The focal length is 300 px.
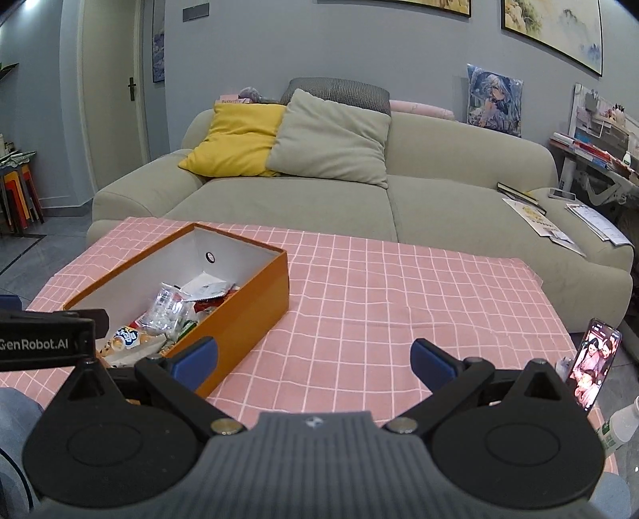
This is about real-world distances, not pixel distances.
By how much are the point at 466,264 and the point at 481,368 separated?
0.636 meters

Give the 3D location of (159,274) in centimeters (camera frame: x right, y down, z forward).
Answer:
(-27.8, 0.8, 47.9)

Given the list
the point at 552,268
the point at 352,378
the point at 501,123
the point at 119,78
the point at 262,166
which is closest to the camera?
the point at 352,378

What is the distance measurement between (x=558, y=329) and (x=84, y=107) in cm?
300.1

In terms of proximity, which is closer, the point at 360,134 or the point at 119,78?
the point at 360,134

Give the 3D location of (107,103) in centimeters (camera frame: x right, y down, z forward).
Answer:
(-184.8, -147.3, 185.6)

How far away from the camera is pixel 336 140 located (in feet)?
3.460

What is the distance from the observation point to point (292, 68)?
125.7cm

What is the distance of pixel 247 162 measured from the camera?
3.467 feet

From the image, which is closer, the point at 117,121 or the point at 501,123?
the point at 501,123

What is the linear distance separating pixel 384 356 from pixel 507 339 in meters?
0.235

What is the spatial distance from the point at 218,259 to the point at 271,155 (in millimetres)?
644

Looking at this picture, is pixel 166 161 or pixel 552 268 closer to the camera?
pixel 552 268

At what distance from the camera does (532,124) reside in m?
1.174

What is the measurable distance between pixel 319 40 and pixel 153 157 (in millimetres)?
2257

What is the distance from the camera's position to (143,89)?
218.6 centimetres

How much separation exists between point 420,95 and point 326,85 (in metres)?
0.483

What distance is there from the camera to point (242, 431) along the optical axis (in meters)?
0.055

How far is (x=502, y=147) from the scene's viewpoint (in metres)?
1.163

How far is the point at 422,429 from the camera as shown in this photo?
0.056 metres

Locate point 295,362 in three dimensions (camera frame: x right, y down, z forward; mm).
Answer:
(-30, 133, 415)

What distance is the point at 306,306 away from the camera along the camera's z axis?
0.516 metres

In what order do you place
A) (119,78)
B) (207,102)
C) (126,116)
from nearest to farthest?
(207,102)
(119,78)
(126,116)
